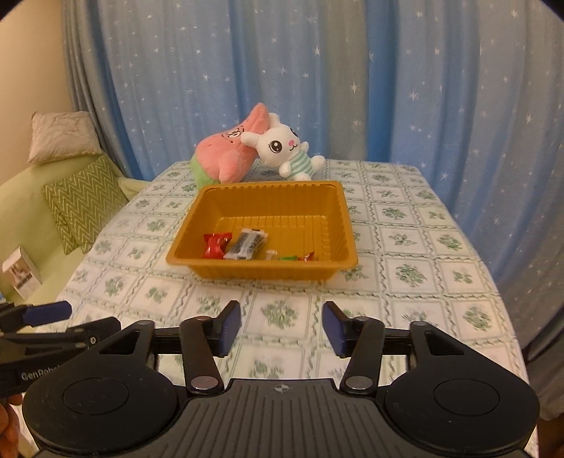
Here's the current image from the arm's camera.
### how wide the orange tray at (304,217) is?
27.0 cm

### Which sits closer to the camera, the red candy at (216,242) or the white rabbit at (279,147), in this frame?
the red candy

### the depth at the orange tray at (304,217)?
50.6 cm

